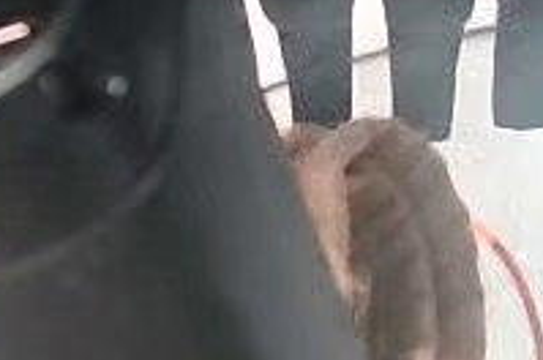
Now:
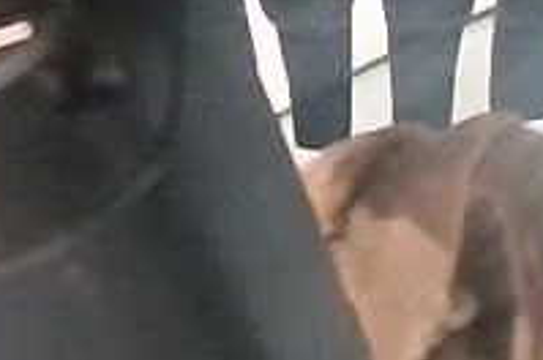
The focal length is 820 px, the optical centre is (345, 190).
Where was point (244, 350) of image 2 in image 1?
on the gripper
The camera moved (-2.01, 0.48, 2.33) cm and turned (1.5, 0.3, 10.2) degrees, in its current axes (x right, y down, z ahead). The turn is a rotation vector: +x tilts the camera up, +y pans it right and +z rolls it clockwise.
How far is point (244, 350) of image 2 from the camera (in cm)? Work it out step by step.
Match in image 1: it moves with the camera, so can't triangulate
Depth ≈ 6.2 cm
